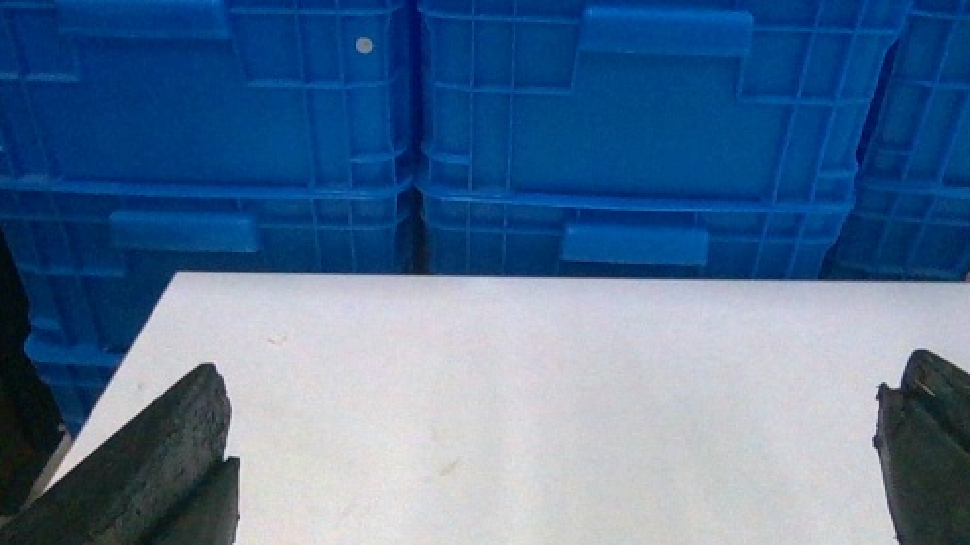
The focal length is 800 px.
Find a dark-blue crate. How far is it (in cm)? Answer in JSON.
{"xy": [640, 77], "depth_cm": 51.5}
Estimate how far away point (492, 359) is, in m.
0.494
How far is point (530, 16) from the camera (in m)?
0.494
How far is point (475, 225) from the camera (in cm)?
57.4
